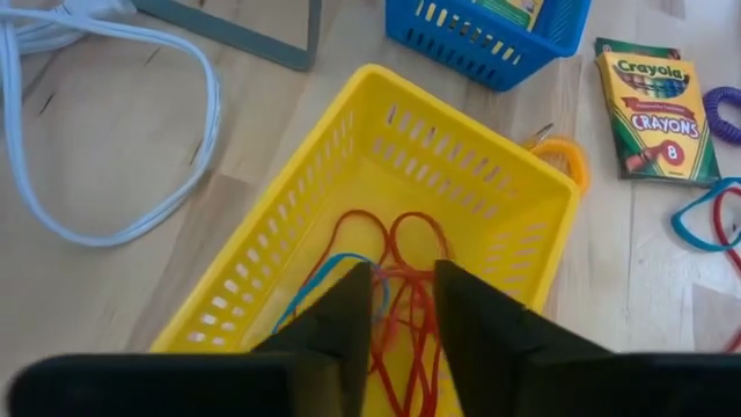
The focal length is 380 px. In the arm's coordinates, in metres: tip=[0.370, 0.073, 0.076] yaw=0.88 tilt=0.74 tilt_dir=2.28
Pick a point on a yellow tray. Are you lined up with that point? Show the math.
Yellow tray: at (395, 156)
Going straight down, the gripper lands at: (368, 313)
Gap right in the image ≈ 0.012 m
Gap up in the image ≈ 0.080 m
Image right, in the arm's axes = (cos(yaw), sin(yaw)) = (cos(0.88), sin(0.88)) = (0.637, 0.771)
Image up, in the arm's axes = (-sin(yaw), cos(yaw)) = (-0.771, 0.637)
Move = gap right × image right + gap up × image up = 0.012 × (0.637, 0.771) + 0.080 × (-0.771, 0.637) = (-0.054, 0.060) m
Goal = tip + move = (0.370, 0.073) + (-0.054, 0.060) = (0.316, 0.133) m
Length of the move = √((-0.054)² + 0.060²) = 0.081 m
Lined up (within 0.02 m)? 0.081 ≥ 0.02, so no
